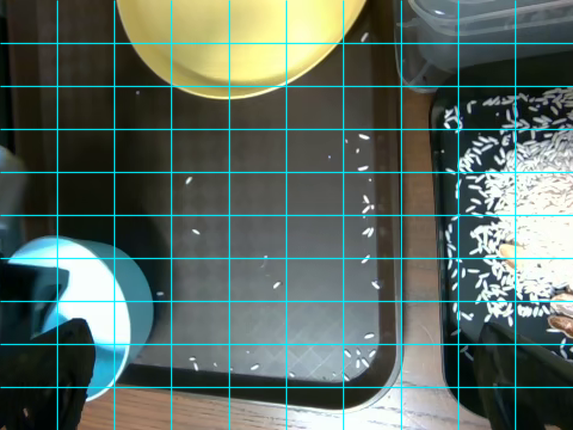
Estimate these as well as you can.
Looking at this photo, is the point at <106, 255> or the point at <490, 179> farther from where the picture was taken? the point at <106, 255>
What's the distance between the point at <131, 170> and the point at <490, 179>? 25.1 centimeters
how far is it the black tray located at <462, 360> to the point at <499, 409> 17.6 centimeters
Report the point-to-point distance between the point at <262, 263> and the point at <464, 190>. 14.0 centimeters
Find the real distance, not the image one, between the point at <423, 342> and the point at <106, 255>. 22.3 centimeters
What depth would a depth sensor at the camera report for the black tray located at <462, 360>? 24.4 centimeters
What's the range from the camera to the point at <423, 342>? 24.9 centimeters
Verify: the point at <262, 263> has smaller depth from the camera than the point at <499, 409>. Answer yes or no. no
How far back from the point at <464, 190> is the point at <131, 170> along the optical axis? 6.1 centimeters
